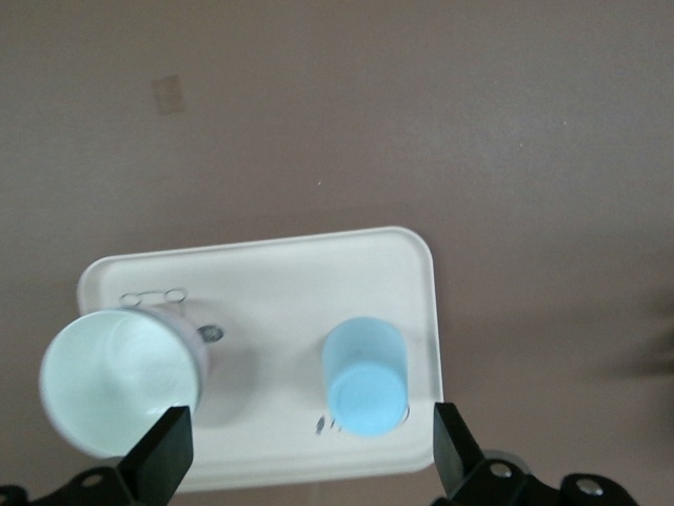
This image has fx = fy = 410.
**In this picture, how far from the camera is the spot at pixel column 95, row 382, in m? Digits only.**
0.341

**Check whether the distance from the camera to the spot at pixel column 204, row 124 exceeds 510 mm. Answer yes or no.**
no

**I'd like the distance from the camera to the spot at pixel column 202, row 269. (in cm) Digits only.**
35.6

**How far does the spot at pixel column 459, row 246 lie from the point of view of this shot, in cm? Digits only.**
35.2

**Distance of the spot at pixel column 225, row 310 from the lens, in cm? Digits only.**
36.0

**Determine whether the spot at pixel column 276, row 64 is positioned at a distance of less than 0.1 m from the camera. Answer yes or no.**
no

